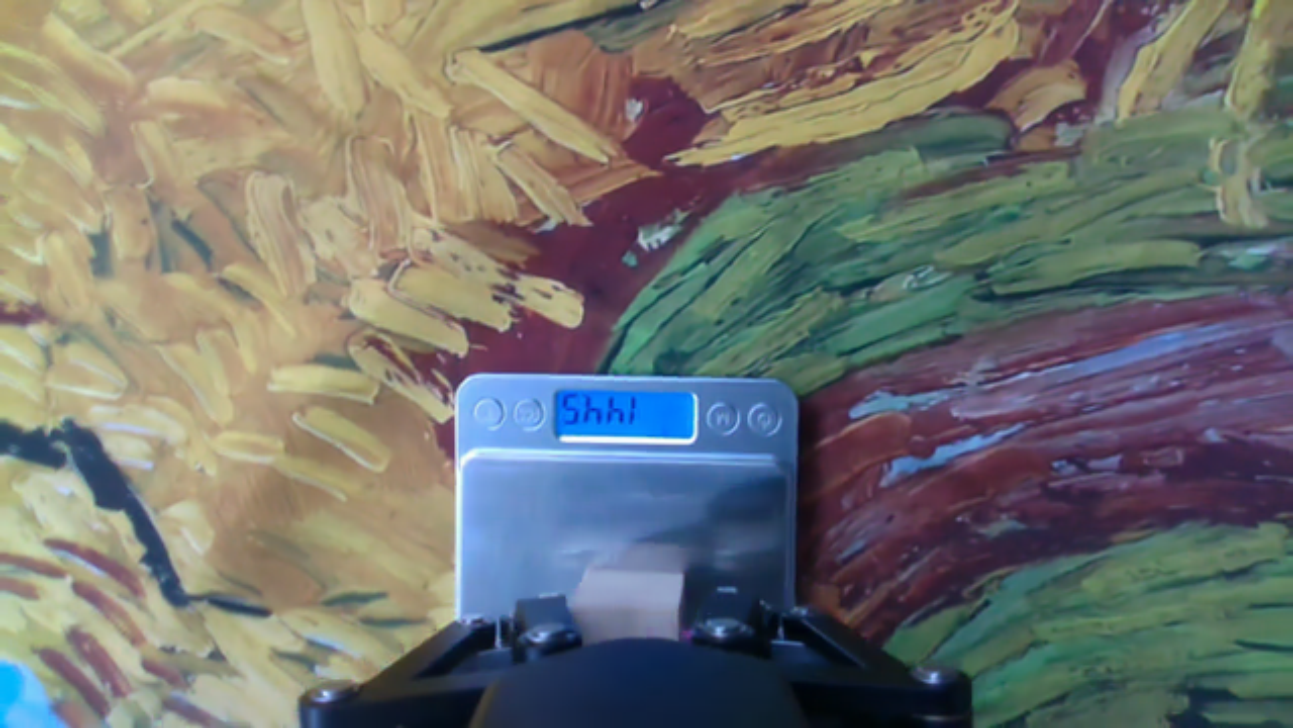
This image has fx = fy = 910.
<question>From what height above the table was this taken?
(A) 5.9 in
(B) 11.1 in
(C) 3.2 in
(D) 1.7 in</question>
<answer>(B) 11.1 in</answer>
